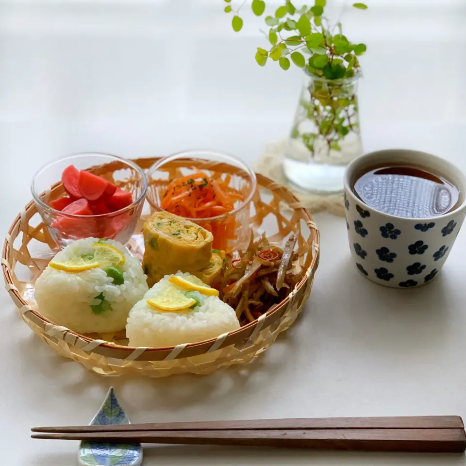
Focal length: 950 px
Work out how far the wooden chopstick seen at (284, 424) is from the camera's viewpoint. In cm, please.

It's about 52.0 cm away.

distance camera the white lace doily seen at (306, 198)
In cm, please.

Estimated at 69.2 cm.

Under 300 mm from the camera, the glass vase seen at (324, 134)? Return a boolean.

False

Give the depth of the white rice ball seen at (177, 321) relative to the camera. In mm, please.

Roughly 539 mm.

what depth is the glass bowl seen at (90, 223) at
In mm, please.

Estimated at 605 mm.

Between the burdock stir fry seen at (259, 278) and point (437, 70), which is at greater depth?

Point (437, 70) sits farther back.

